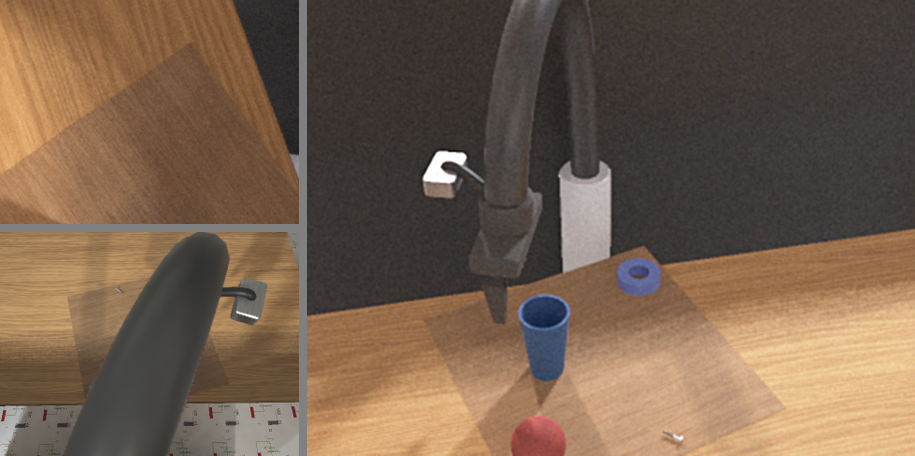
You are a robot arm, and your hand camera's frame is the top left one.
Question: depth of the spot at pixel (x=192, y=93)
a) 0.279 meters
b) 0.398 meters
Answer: a) 0.279 meters

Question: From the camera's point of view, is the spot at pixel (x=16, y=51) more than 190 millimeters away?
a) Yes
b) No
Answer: a) Yes

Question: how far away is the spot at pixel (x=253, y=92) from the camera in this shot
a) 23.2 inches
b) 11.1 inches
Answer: b) 11.1 inches

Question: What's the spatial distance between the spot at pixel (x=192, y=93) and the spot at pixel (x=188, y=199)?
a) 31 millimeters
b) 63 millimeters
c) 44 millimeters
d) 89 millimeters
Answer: d) 89 millimeters

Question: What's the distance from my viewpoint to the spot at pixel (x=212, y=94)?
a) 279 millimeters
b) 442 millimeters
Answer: a) 279 millimeters

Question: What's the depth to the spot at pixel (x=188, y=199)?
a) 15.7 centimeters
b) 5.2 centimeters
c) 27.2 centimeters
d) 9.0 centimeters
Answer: c) 27.2 centimeters

